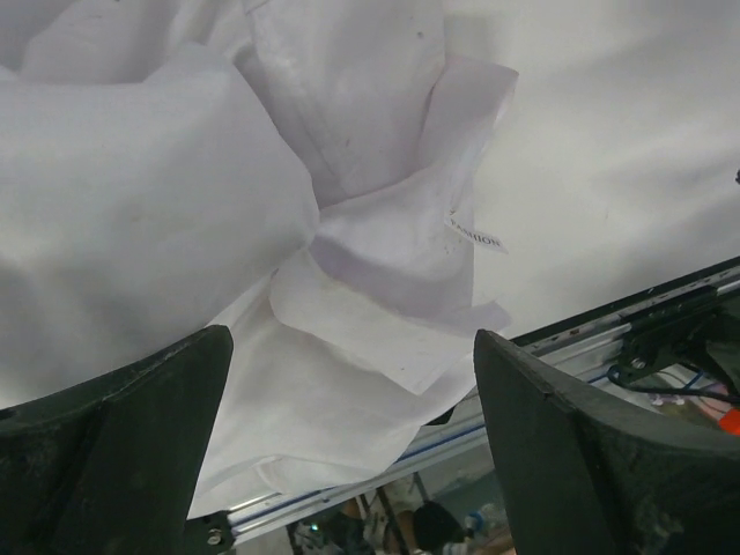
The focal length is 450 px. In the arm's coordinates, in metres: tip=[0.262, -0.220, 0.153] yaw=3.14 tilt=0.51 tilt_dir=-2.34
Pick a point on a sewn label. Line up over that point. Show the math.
Sewn label: at (476, 237)
Where the gripper would land: (342, 290)
Offset right in the image ≈ 0.073 m
Offset up in the image ≈ 0.003 m
Image right, in the arm's axes = (cos(yaw), sin(yaw)) = (cos(3.14), sin(3.14)) = (-1.000, 0.002)
Image up, in the arm's axes = (-sin(yaw), cos(yaw)) = (-0.002, -1.000)
Move = offset right × image right + offset up × image up = 0.073 × (-1.000, 0.002) + 0.003 × (-0.002, -1.000) = (-0.073, -0.003) m
New position = tip + move = (0.262, -0.220) + (-0.073, -0.003) = (0.189, -0.223) m
Distance to move = √((-0.073)² + (-0.003)²) = 0.073 m
Lined up before moving (within 0.02 m)? 0.073 ≥ 0.02, so no
